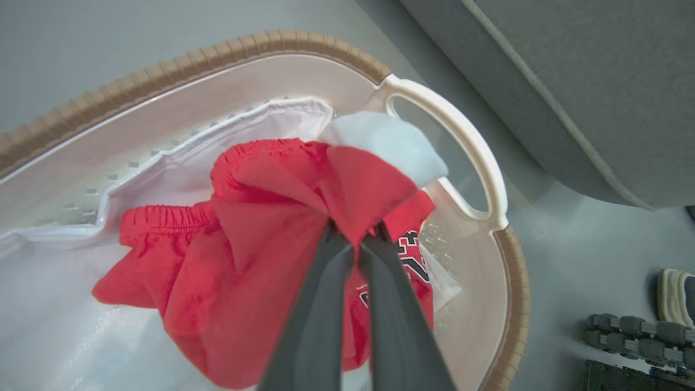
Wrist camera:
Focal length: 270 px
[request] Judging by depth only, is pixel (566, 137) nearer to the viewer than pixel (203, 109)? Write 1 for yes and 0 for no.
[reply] 0
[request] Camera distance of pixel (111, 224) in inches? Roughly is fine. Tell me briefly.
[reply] Looks like 6 inches.
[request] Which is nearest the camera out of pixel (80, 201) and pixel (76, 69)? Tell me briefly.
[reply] Pixel (80, 201), I think.
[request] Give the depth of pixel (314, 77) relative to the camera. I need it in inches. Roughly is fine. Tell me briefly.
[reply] About 7 inches.
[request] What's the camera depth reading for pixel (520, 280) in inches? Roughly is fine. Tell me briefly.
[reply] 6 inches from the camera.
